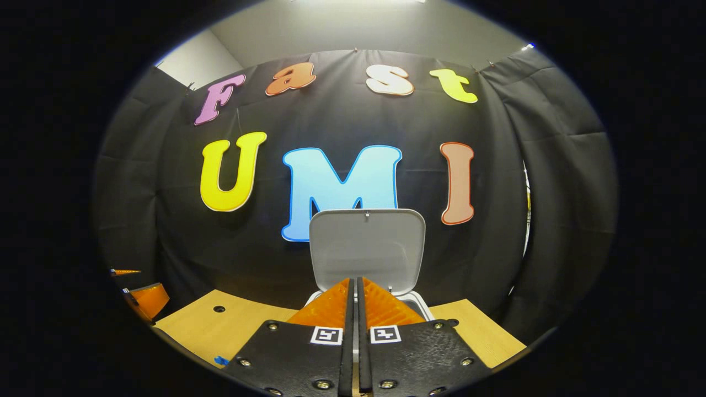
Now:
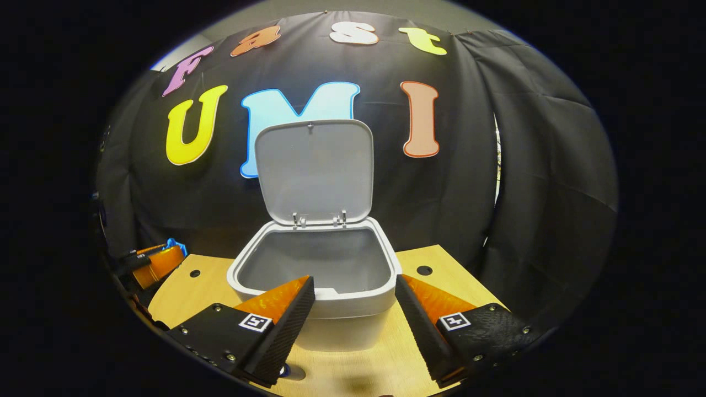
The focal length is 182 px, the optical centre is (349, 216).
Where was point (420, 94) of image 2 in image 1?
[458, 156]
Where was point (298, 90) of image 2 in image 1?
[341, 151]
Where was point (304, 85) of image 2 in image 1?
[346, 146]
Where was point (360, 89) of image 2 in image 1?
[402, 154]
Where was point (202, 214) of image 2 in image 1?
[235, 261]
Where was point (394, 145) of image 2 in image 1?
[433, 214]
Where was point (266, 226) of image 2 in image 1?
[314, 296]
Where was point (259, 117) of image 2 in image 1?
[302, 179]
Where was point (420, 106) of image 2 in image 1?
[458, 171]
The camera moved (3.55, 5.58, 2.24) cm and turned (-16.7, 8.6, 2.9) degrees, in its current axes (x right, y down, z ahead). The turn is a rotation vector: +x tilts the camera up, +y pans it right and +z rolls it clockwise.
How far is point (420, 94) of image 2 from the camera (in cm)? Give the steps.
Same point in image 1: (458, 156)
Lens distortion: too large to triangulate
Depth ≈ 39.1 cm
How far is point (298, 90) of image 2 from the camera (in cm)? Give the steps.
Same point in image 1: (341, 151)
Lens distortion: too large to triangulate
Depth ≈ 33.9 cm
